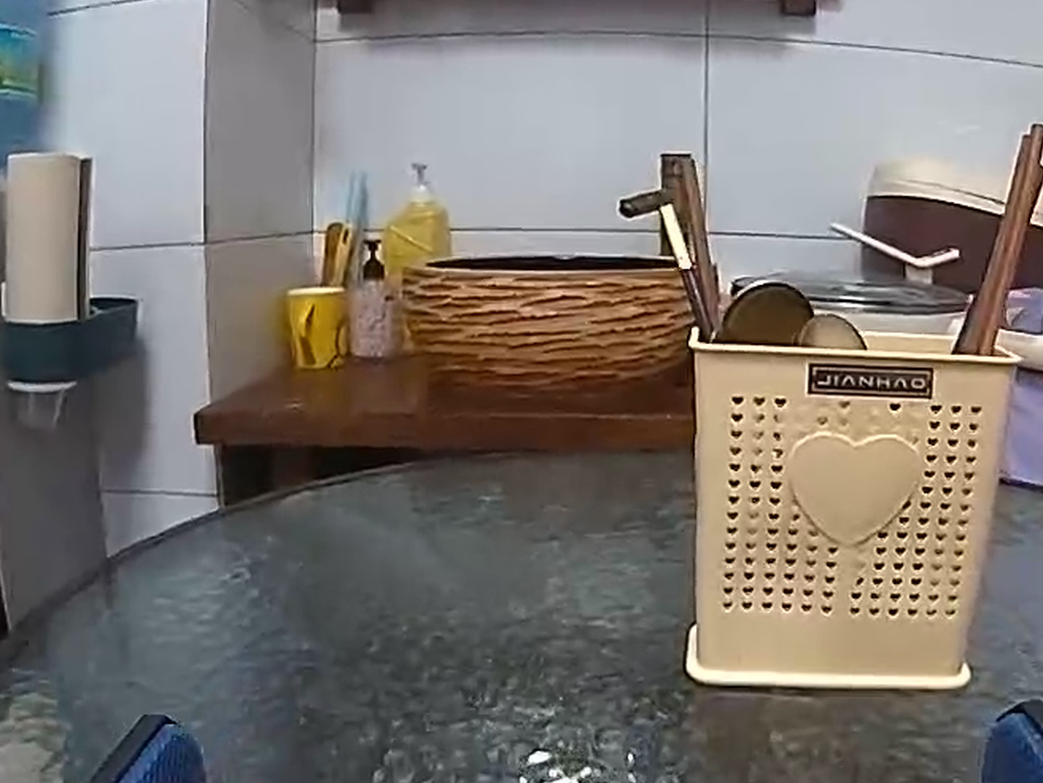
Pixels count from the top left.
Input: In comparison to the woven basin near <542, 320>, how is the cream perforated utensil holder near <848, 514> placed relative to the camera: closer or farther?
Output: closer
Input: Is the cream perforated utensil holder near <848, 514> narrow enough to go between the gripper's fingers at their full opening of 70 mm?
Output: no
Input: In relation to the cream perforated utensil holder near <848, 514>, is the woven basin near <542, 320> right or left in the image?
Output: left
